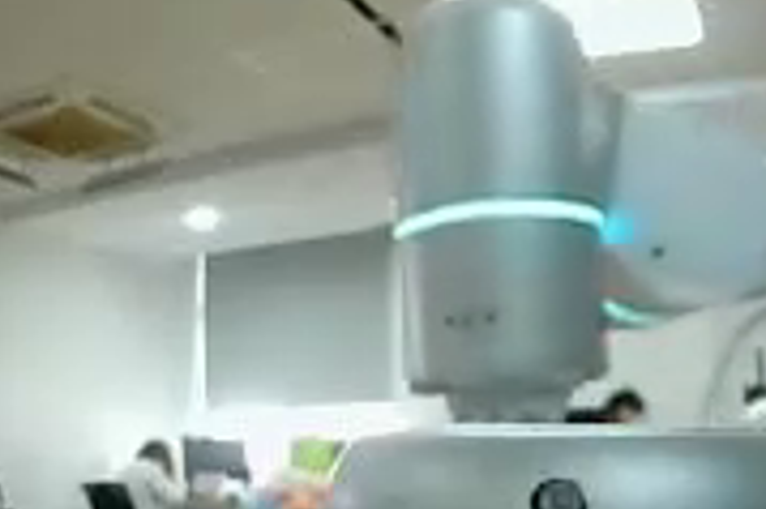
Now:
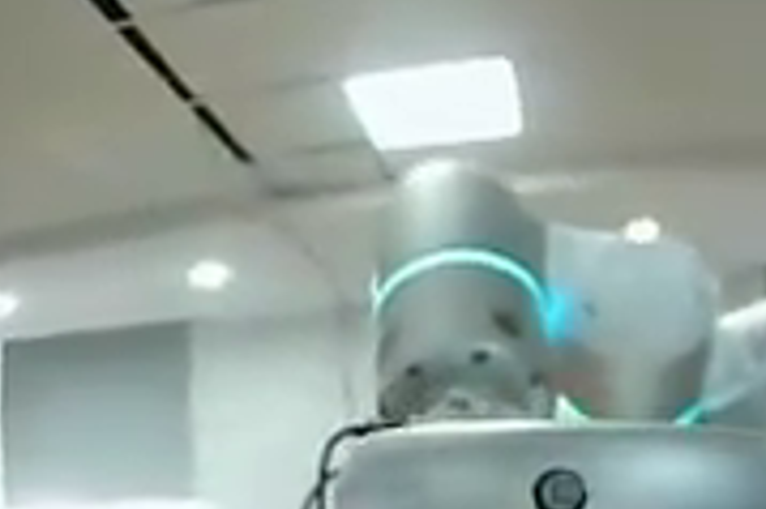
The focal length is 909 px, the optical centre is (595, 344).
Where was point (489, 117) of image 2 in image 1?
[673, 26]
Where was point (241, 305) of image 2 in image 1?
hidden
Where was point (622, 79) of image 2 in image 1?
out of view
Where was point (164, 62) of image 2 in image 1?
out of view
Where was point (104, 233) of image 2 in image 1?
[299, 147]
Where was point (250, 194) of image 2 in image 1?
hidden
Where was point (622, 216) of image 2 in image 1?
out of view
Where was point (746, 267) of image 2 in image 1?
out of view
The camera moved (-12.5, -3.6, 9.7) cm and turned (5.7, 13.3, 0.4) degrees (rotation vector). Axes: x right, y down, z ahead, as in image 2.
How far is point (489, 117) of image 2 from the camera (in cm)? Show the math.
Same point in image 1: (673, 26)
Lens distortion: too large to triangulate
Depth ≈ 343.9 cm
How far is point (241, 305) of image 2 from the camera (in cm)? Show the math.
Same point in image 1: hidden, so can't triangulate
Depth ≈ 493.6 cm
